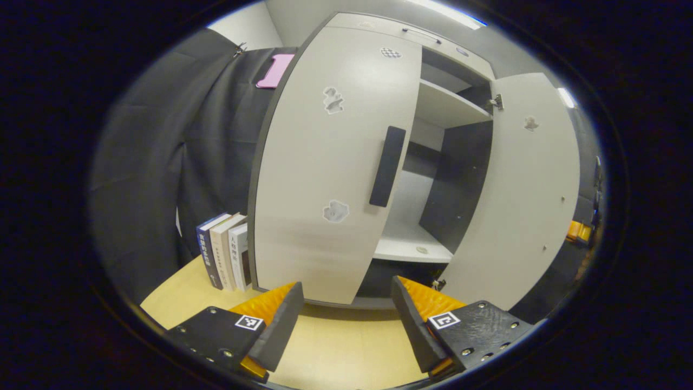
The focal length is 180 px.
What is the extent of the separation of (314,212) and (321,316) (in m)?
0.46

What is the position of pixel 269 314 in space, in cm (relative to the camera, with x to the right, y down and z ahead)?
(-5.3, 9.4, 8.6)

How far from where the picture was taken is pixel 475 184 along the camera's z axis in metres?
0.38

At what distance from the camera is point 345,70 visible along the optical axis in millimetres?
257

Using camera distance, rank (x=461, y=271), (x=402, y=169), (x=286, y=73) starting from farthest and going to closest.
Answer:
(x=402, y=169)
(x=461, y=271)
(x=286, y=73)

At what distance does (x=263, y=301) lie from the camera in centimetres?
10.0

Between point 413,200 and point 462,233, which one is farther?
point 413,200

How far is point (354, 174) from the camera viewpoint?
1.054ft

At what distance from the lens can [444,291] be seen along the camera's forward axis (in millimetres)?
378

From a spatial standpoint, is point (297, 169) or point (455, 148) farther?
point (455, 148)

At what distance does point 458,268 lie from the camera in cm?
36.3

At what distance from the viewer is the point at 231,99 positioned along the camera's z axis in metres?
0.66

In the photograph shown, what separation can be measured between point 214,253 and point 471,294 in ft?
2.39

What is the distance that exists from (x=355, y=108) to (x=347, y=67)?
0.371 ft

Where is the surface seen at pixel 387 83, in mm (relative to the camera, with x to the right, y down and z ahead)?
(86, -257, 270)

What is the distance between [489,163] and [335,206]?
1.351ft

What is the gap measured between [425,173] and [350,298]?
1.727 ft

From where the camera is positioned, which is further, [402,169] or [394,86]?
[402,169]

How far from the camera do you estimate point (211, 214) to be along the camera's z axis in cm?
80.6

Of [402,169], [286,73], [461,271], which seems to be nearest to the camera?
[286,73]

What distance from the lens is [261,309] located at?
0.09m

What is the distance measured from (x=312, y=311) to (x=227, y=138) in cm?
98.1

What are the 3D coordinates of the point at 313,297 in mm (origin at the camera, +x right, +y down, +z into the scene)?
(-90, 326, 409)
